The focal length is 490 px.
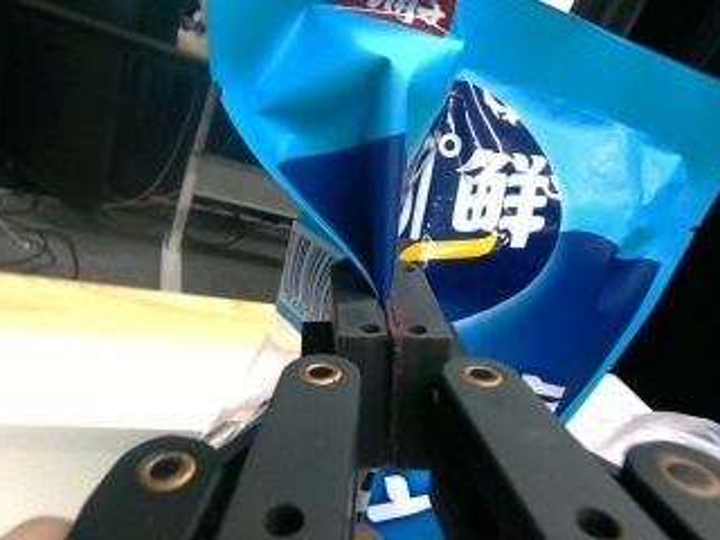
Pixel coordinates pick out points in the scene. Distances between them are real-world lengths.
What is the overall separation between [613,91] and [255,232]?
6.595ft

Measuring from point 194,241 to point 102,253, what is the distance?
352 mm

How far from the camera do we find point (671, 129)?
156 millimetres

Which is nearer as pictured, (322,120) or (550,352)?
(322,120)

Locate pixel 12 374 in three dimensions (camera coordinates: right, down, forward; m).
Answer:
(-0.215, 0.065, 0.285)

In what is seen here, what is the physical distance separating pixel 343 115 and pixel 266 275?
5.786 ft

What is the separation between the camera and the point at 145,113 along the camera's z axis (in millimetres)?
1703

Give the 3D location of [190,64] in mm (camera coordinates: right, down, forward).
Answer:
(-323, -391, 903)

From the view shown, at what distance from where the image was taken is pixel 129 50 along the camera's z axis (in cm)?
86.1

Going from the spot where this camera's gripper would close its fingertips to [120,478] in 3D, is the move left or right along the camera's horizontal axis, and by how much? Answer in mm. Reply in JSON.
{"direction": "left", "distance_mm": 28}

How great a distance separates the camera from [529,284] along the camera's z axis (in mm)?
153

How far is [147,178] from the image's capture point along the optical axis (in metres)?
1.80

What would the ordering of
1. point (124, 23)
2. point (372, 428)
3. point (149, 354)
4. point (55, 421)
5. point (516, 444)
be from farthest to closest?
point (124, 23) > point (149, 354) > point (55, 421) > point (372, 428) > point (516, 444)

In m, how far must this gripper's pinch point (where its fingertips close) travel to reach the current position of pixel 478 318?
0.05

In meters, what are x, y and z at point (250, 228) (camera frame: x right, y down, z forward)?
(-0.476, -0.181, 2.091)

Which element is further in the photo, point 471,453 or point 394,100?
point 394,100

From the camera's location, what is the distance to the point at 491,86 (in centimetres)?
13.8

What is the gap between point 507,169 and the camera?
5.63 inches

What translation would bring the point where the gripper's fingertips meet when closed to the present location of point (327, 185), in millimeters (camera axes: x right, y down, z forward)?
(-8, -25, -15)

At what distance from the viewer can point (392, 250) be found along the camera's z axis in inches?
3.77

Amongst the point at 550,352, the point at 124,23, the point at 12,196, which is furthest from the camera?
the point at 12,196

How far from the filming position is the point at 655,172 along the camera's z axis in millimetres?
157

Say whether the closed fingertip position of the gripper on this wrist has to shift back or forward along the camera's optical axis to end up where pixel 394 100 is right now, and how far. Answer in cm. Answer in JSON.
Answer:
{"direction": "back", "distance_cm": 2.2}

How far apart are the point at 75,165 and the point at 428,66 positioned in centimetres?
158.9

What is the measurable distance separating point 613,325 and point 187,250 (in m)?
1.73

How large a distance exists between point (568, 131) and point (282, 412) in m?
0.13

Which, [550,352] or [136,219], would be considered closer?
[550,352]
